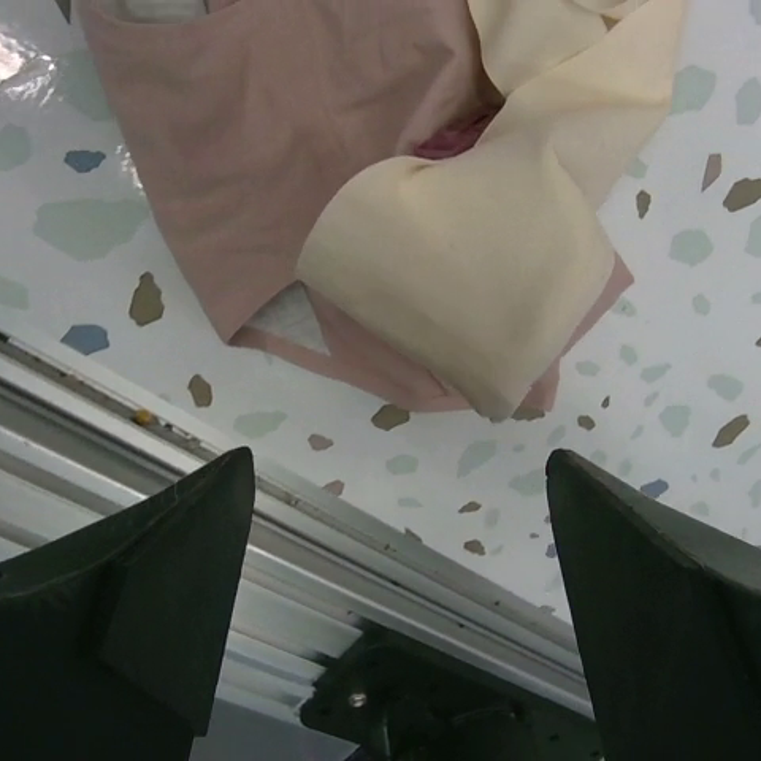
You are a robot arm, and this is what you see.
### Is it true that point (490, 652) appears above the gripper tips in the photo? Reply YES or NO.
NO.

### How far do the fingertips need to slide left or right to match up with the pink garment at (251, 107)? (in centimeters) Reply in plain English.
Taken left-right from the claw, the pink garment at (251, 107) is located 4.4cm left.

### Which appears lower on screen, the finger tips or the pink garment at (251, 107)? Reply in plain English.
In the 2D image, the finger tips appear lower than the pink garment at (251, 107).

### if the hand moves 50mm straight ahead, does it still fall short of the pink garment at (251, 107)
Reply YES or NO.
YES.

